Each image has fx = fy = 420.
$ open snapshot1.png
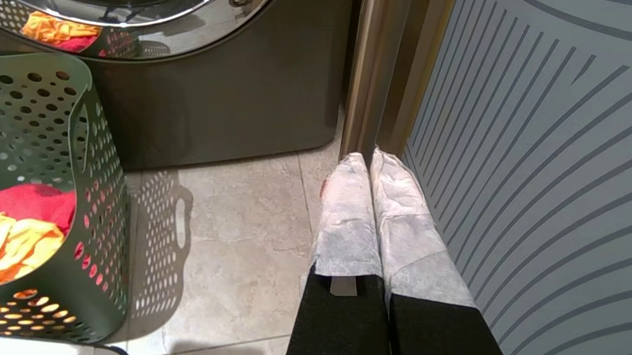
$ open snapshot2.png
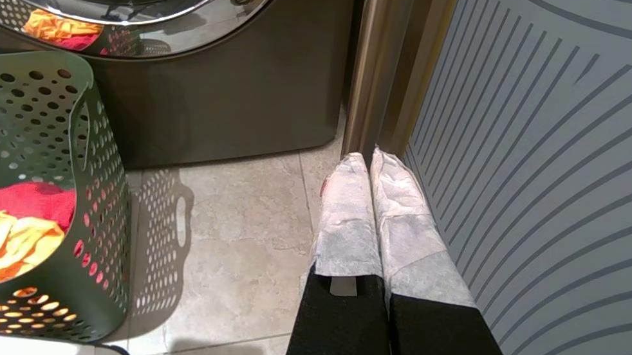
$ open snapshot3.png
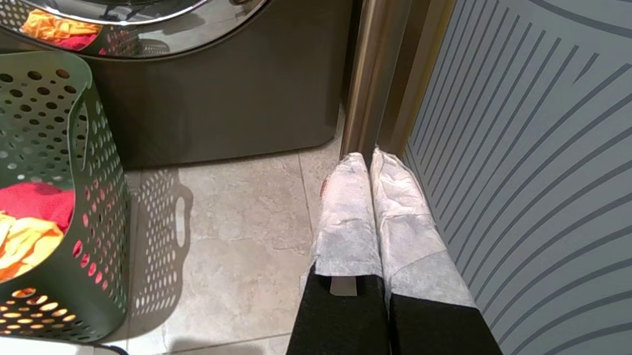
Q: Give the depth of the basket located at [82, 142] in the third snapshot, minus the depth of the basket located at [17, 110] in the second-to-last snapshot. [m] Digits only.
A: -0.137
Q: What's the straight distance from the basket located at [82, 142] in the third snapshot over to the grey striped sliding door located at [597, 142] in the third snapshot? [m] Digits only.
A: 0.590
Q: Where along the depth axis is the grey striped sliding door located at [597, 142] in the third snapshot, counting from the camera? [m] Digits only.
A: 0.174
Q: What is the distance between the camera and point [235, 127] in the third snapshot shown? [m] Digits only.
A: 0.836
